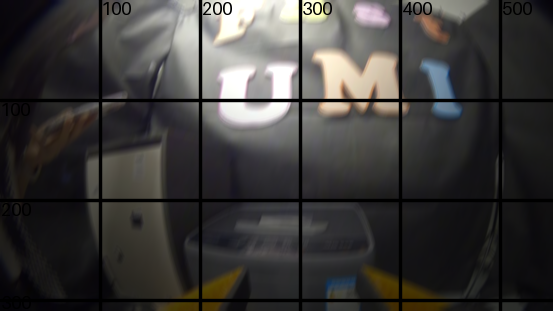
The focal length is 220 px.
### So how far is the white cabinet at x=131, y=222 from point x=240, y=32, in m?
The distance is about 0.862 meters.

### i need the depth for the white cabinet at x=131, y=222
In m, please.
I'd say 0.384 meters.

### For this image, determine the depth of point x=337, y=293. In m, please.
Its depth is about 0.240 meters.

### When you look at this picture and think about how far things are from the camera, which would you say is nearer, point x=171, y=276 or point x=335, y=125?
Should be point x=171, y=276.

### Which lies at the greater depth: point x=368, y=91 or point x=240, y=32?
Point x=240, y=32, I'd say.

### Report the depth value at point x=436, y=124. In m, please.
Close to 0.612 meters.

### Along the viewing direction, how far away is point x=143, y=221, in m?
About 0.378 meters from the camera.

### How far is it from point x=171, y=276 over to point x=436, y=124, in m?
Around 0.932 meters.

